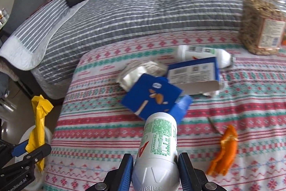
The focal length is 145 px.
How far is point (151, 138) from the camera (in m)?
0.122
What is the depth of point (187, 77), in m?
0.236
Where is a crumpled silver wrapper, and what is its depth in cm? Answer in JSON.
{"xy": [135, 74], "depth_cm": 29.4}
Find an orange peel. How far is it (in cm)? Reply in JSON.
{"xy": [225, 152], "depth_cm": 18.9}
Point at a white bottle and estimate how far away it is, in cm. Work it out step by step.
Pixel: (158, 154)
Edges: (133, 165), (177, 163)
Apparent size = √((177 − 133)² + (165 − 163)²) = 44 px
Actual size ≈ 3.3 cm
Distance = focal length × actual size / apparent size = 145 × 3.3 / 44 = 10.9 cm
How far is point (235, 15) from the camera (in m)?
0.302
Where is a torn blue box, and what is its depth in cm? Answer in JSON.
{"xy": [154, 97], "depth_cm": 24.1}
